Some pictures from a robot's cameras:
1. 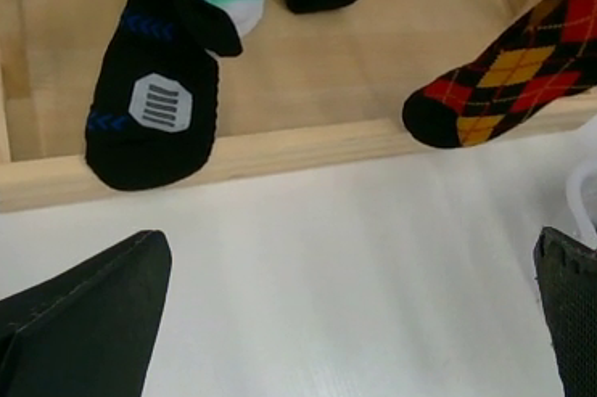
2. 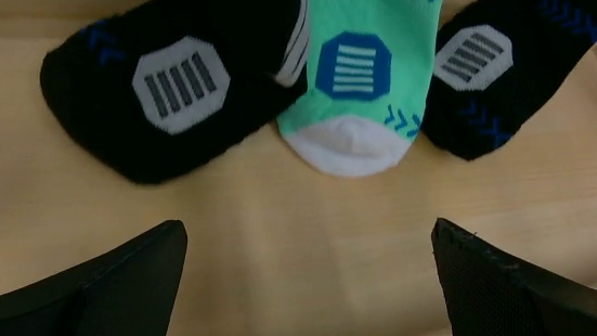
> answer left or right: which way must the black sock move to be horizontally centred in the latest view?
left
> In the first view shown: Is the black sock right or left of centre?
left
